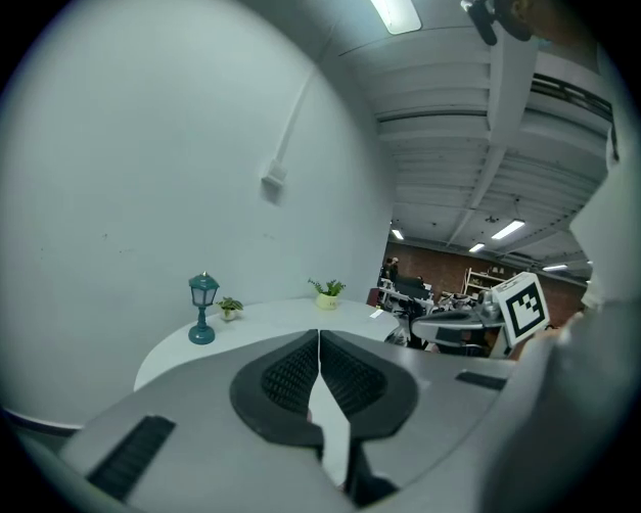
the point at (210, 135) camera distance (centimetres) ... 39
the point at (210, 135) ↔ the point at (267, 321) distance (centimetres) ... 74
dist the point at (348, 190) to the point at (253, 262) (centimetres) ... 88
